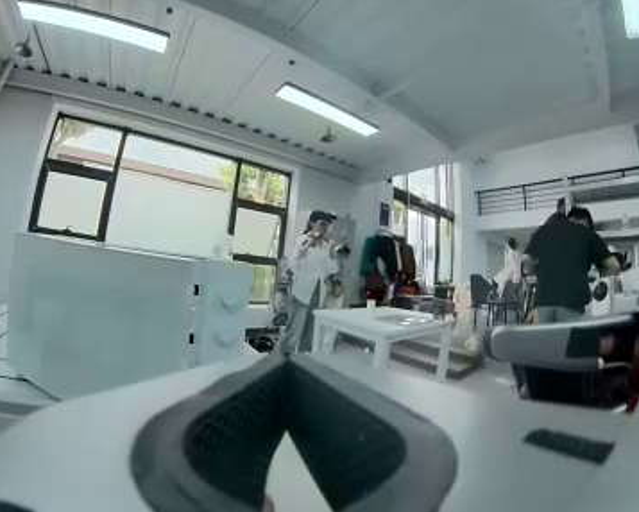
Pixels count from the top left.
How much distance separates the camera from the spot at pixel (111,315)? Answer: It's 29 centimeters away.
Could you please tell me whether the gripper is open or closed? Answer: The gripper appears to be open, with a gap between its two dark fingers.
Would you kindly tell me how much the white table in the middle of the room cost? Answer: Sorry, I can't tell from the photo.
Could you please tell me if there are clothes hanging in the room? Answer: Yes, there are.
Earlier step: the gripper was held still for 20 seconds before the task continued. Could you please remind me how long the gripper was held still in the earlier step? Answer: The gripper was held still for 20 seconds.
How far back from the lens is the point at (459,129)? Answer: The camera is 318 centimeters from the point at (459,129).
